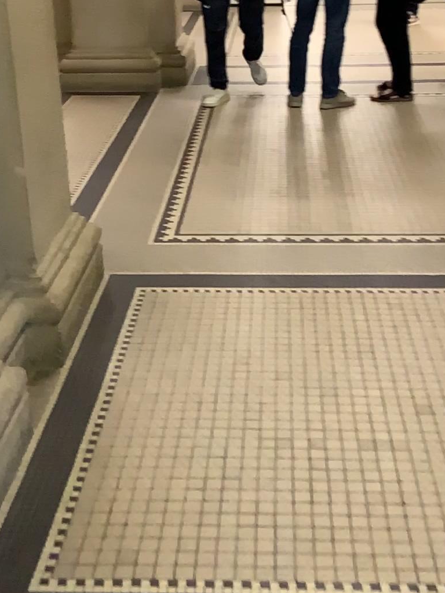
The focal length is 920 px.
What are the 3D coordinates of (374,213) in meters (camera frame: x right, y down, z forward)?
(0.67, -0.37, 4.09)

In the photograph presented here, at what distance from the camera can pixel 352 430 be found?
8.50ft

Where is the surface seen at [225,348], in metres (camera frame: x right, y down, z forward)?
(0.01, 0.17, 3.04)

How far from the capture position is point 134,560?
214cm

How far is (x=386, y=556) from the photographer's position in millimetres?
2137

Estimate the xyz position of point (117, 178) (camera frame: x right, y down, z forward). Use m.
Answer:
(-0.52, -0.58, 4.52)

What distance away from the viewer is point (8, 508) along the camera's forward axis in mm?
2317

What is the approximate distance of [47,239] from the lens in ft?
10.3

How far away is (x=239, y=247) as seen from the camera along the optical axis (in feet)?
12.4

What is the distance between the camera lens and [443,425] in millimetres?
2595

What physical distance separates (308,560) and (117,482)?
1.81 feet

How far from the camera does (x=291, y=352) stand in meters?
3.00

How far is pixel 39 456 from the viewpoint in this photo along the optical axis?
2.52 metres
